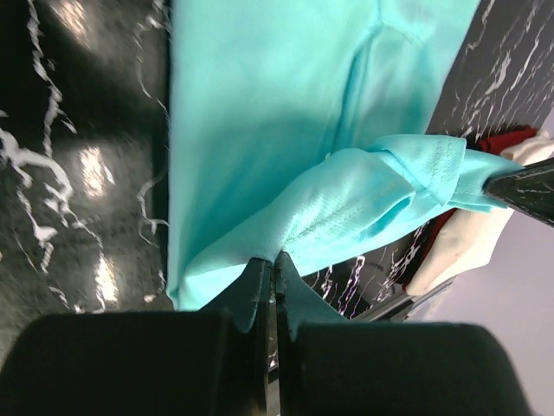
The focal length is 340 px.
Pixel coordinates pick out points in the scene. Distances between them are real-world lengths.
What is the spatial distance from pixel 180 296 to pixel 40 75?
0.137 meters

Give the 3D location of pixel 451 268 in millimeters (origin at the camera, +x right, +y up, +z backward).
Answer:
(259, -85, -502)

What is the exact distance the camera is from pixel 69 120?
13.6cm

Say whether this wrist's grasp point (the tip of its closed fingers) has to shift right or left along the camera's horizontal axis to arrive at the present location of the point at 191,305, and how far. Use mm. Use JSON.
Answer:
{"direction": "left", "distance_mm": 51}

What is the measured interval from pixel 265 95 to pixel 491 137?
371mm

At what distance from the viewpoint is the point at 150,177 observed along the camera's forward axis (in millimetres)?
172

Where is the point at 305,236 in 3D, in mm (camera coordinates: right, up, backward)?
(13, -12, -160)

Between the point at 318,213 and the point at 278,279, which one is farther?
the point at 318,213

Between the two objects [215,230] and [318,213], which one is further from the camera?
[215,230]

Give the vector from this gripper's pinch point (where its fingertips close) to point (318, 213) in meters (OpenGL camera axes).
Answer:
(0.021, 0.018, -0.013)

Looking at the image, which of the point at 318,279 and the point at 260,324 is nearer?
the point at 260,324

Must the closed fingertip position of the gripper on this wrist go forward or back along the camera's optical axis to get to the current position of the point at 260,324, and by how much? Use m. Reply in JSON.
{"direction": "back", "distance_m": 0.081}

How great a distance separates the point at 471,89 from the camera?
1.075ft

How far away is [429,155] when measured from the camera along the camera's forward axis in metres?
0.206

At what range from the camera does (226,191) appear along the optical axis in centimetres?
19.7

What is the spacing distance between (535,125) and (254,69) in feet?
1.790

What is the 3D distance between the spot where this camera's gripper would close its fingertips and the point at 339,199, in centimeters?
4.5

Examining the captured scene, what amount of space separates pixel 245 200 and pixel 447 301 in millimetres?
773

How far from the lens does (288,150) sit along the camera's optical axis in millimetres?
209

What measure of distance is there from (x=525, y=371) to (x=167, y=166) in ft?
2.790

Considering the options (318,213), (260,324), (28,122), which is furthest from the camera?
(318,213)

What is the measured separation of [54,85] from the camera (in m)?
0.126

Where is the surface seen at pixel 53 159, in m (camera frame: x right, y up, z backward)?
(-0.094, 0.022, -0.140)

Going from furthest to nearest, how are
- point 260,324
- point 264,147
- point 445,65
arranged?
point 445,65
point 264,147
point 260,324

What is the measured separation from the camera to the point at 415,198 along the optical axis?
0.214 m

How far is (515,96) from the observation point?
0.407 meters

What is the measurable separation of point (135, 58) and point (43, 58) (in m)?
0.032
